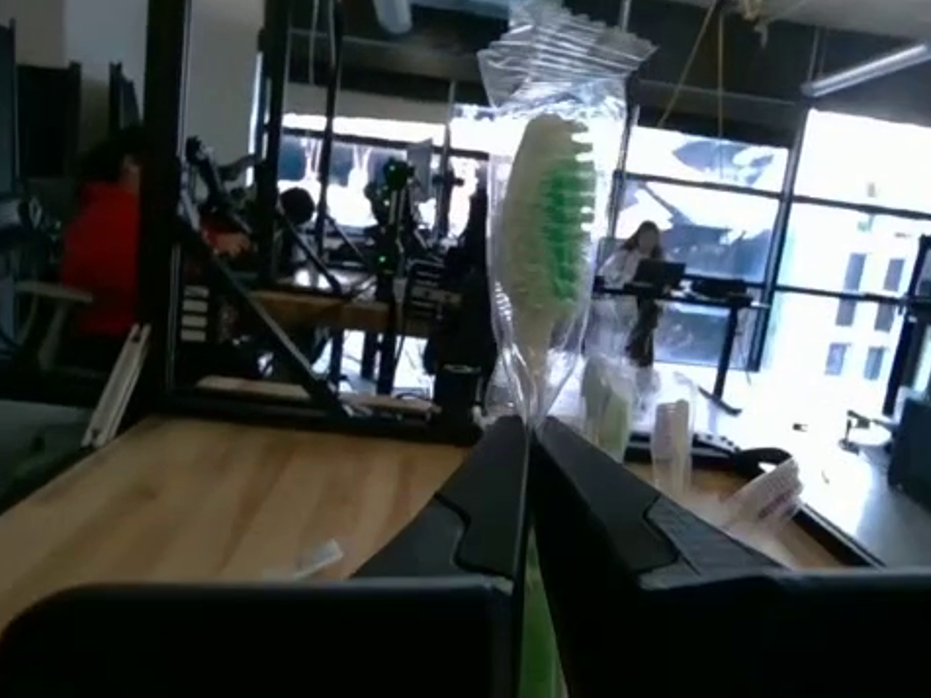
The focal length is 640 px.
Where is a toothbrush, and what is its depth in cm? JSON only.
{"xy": [548, 202], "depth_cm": 11.6}
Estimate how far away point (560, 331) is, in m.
0.112
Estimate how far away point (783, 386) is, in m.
4.545
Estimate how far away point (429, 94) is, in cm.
433.6
